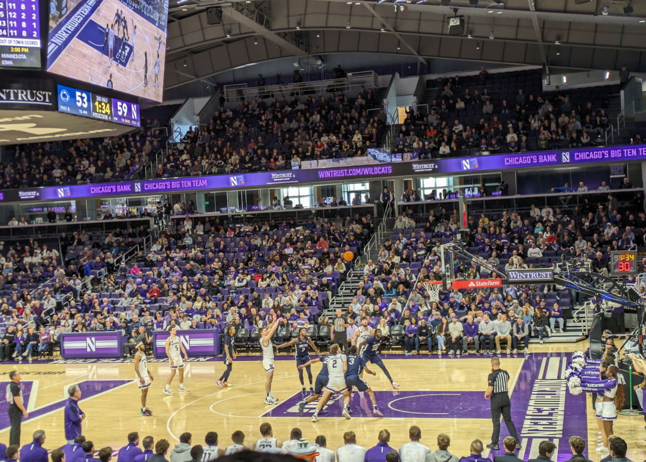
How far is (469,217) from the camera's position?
107ft

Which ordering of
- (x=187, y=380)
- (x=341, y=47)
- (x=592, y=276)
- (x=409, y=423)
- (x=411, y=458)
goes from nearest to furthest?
(x=411, y=458) < (x=409, y=423) < (x=592, y=276) < (x=187, y=380) < (x=341, y=47)

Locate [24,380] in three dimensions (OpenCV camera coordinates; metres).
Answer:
(-9.40, 4.73, 21.58)

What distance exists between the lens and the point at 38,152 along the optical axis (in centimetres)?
4097

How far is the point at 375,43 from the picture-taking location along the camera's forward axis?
38.8 m

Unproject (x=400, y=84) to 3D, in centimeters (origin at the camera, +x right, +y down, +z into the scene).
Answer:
(443, -840, 3919)

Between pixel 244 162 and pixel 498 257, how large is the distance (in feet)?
46.2

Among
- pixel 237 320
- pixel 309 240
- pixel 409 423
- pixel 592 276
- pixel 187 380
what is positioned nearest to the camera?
pixel 409 423

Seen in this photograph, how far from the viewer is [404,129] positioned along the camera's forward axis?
34188 mm

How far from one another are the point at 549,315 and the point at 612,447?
51.5 ft

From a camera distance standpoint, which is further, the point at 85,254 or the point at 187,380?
the point at 85,254

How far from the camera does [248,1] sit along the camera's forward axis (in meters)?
29.6

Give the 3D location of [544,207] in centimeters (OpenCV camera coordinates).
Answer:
(1031, -110, 3180)

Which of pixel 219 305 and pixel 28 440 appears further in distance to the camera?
pixel 219 305

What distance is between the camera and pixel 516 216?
2912cm

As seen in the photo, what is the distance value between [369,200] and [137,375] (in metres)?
20.9

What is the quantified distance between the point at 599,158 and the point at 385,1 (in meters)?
11.1

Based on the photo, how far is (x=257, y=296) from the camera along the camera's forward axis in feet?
87.3

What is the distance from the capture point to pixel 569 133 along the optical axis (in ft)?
97.3

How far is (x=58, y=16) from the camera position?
1383 cm

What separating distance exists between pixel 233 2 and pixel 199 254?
1144 centimetres

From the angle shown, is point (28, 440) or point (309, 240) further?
point (309, 240)

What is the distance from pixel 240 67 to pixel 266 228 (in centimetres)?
1325
